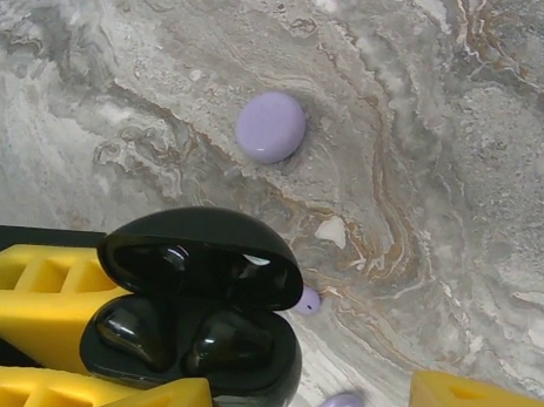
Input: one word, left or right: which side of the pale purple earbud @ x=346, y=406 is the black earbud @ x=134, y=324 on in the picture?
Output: left
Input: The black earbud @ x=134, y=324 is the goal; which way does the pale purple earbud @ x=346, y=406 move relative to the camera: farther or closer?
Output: closer
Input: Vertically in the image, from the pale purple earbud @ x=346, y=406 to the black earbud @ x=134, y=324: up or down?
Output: up
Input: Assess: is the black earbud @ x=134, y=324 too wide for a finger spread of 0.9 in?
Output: No.
